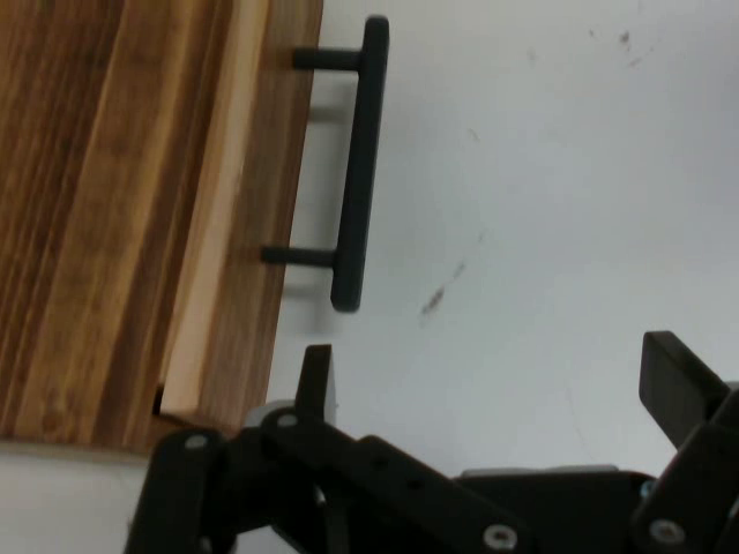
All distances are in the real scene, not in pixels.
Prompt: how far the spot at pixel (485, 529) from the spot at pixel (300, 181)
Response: 36.3 centimetres

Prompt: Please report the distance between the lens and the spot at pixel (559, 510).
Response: 10.8 centimetres

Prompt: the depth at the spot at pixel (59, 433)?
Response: 26.1 centimetres

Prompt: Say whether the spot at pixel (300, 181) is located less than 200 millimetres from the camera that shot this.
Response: nope

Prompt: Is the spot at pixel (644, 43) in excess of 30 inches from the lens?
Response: nope

